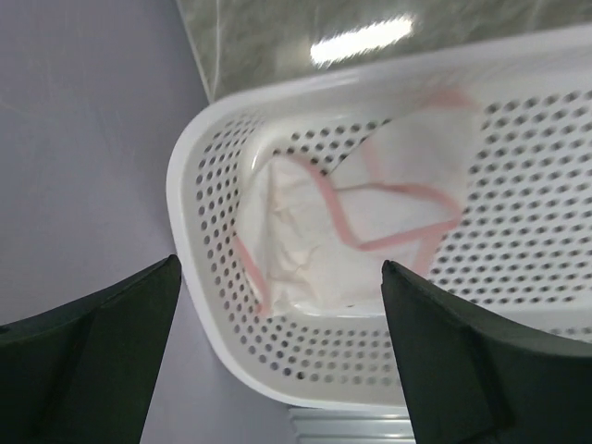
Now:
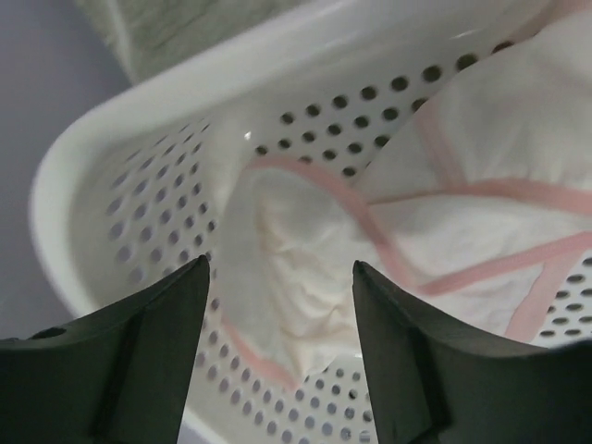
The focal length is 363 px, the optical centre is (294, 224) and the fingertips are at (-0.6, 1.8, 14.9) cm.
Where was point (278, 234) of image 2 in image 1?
[277, 199]
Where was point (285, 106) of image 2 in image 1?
[295, 129]
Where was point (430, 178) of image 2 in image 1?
[367, 178]
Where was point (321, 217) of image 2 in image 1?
[305, 192]
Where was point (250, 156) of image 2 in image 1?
[269, 154]
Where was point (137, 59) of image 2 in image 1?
[220, 91]
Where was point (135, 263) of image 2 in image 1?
[203, 203]
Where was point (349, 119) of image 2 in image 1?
[328, 142]
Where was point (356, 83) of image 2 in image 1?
[335, 123]
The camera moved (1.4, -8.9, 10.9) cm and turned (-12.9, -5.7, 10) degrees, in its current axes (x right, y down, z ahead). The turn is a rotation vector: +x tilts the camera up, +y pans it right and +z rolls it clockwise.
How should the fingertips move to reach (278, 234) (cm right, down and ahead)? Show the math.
Same point in image 1: (277, 199)
Lens distortion: small
Without the rotation = (277, 199) rotated by (12.9, 5.7, -10) degrees = (302, 115)
Disparity in y = 115 - 234 = -119 px
Pixels from centre = 115 - 224 = -109 px
Depth = (focal length · move down - pixels from centre · move ahead) / disparity = (363 · (-8.9) - (-109) · 10.9) / (-119) = (-3230.7 - (-1188.1)) / (-119) = -2042.6 / (-119) = 17.2 cm
Right of the camera = (x - centre x) · depth / focal length = (278 - 294) · 17.2 / 363 = -0.8 cm
Down from the camera = (y - centre y) · depth / focal length = (234 - 224) · 17.2 / 363 = 0.5 cm
Offset = (right, down, depth) - fingertips = (-0.8, 0.5, 17.2) - (-0.6, 1.8, 14.9) = (-0.2, -1.3, 2.3) cm
Would closing now pinch that exact spot? no
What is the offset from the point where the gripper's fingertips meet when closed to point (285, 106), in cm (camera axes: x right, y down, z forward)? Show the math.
Same point in image 1: (295, 129)
Lens distortion: small
Without the rotation = (295, 129) rotated by (12.9, 5.7, -10) degrees = (307, 33)
Disparity in y = 33 - 106 = -73 px
Pixels from centre = 33 - 224 = -191 px
Depth = (focal length · move down - pixels from centre · move ahead) / disparity = (363 · (-8.9) - (-191) · 10.9) / (-73) = (-3230.7 - (-2081.9)) / (-73) = -1148.8 / (-73) = 15.7 cm
Right of the camera = (x - centre x) · depth / focal length = (285 - 294) · 15.7 / 363 = -0.4 cm
Down from the camera = (y - centre y) · depth / focal length = (106 - 224) · 15.7 / 363 = -5.1 cm
Offset = (right, down, depth) - fingertips = (-0.4, -5.1, 15.7) - (-0.6, 1.8, 14.9) = (0.2, -6.9, 0.8) cm
Would closing now pinch that exact spot? no
